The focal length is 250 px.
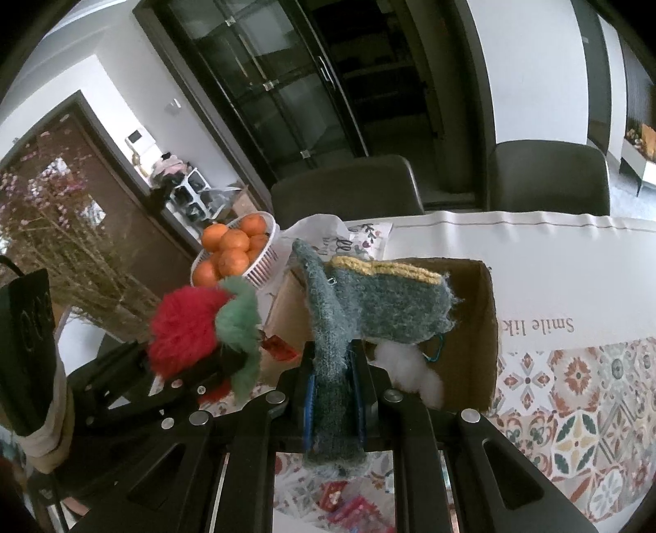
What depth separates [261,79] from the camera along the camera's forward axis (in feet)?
3.404

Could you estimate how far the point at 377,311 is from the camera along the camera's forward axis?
0.453 ft

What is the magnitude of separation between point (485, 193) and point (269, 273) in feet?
4.501

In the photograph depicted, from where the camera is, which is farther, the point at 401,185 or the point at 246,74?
the point at 246,74

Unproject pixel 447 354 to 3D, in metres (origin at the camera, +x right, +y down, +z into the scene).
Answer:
(0.158, 0.097, 0.309)

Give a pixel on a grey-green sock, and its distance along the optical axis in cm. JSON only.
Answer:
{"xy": [386, 304], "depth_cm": 13.8}

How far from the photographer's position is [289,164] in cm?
154.0

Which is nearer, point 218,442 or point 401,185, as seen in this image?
point 218,442

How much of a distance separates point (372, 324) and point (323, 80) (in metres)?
1.356

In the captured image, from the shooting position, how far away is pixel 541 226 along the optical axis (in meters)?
0.362

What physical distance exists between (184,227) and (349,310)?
6.778 feet

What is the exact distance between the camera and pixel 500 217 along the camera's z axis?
41.4cm

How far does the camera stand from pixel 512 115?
2.493 feet

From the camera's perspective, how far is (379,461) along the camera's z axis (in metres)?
0.268

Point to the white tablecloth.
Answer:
[554,263]

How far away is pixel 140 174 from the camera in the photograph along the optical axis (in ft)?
4.352

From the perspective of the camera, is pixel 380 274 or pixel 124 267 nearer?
pixel 380 274

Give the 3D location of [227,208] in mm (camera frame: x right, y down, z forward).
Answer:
(-716, -509, 1574)

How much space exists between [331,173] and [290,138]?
107.3cm

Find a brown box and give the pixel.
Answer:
(476, 328)
